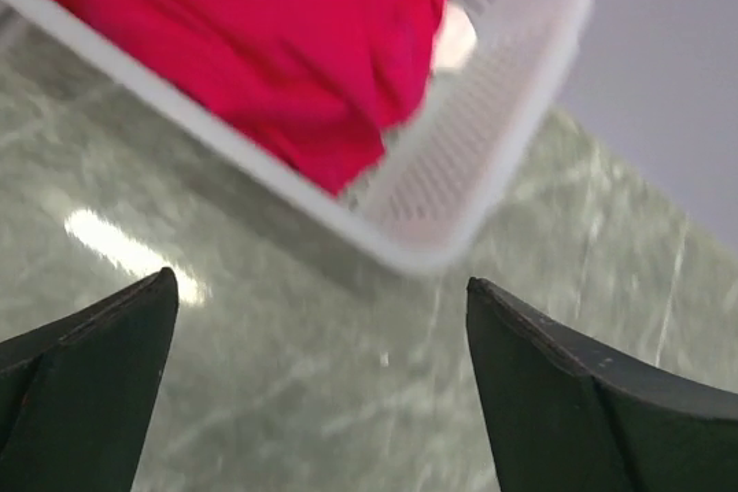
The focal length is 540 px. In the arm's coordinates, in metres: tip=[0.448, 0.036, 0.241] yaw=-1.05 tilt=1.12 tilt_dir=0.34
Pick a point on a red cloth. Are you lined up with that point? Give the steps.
Red cloth: at (286, 7)
Going straight down, the gripper lands at: (213, 315)
Offset right in the image ≈ 0.011 m
Offset up in the image ≈ 0.153 m
Image right, in the arm's axes = (cos(yaw), sin(yaw)) = (cos(-1.05), sin(-1.05)) = (0.498, -0.867)
Image up, in the arm's axes = (-sin(yaw), cos(yaw)) = (0.867, 0.498)
Move = offset right × image right + offset up × image up = 0.011 × (0.498, -0.867) + 0.153 × (0.867, 0.498) = (0.138, 0.067) m
Target = tip + move = (0.448, 0.036) + (0.138, 0.067) = (0.586, 0.103) m
Distance to move = √(0.138² + 0.067²) = 0.153 m
Lined up (within 0.02 m)? 0.153 ≥ 0.02, so no
